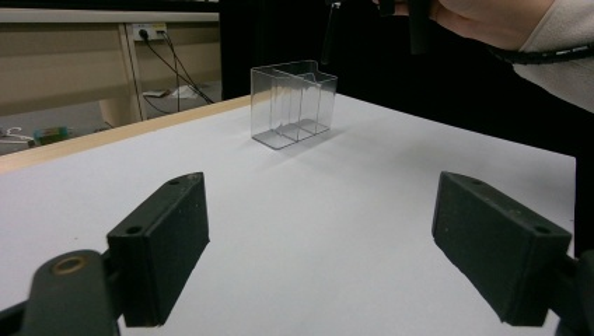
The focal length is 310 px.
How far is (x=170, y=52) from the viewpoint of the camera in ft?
5.388

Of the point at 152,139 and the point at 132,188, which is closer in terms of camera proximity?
the point at 132,188

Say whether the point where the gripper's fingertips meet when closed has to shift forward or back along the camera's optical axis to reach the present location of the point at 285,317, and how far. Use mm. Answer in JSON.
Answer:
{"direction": "forward", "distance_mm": 101}

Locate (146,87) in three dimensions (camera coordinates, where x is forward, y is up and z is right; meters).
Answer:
(1.650, 0.440, -0.823)

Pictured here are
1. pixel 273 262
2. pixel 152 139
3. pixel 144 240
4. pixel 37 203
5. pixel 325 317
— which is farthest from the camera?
pixel 152 139

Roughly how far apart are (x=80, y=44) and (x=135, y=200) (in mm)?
1487

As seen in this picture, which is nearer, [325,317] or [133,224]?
[133,224]

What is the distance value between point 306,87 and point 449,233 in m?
0.349

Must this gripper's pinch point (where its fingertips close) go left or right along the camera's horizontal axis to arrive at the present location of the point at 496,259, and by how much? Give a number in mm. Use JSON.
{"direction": "right", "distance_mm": 41}

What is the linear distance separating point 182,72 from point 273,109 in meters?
1.513

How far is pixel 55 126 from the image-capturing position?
184.5 cm

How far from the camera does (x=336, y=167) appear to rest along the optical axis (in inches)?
16.07

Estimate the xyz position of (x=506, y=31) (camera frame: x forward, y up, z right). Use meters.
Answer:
(0.333, 0.151, 0.231)

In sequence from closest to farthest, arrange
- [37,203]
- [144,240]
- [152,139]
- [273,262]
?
[144,240]
[273,262]
[37,203]
[152,139]

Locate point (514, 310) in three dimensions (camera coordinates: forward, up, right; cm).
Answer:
(7.2, -3.4, 5.2)

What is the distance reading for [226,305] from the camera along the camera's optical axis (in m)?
0.218

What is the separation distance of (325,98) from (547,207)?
0.314 meters

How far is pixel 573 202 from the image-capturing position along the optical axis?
37.4 centimetres

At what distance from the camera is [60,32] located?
1.325 m

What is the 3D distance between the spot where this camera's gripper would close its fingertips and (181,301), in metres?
0.165

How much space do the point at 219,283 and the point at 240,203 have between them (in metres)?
0.102

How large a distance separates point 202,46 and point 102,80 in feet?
1.815

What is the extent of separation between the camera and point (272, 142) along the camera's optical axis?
44.2 cm

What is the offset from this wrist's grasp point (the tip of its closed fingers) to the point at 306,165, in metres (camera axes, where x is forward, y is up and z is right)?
(0.290, 0.010, 0.002)

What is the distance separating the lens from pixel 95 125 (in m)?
1.947

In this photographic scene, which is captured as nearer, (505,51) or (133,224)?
(133,224)

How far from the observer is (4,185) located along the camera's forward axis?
314 mm
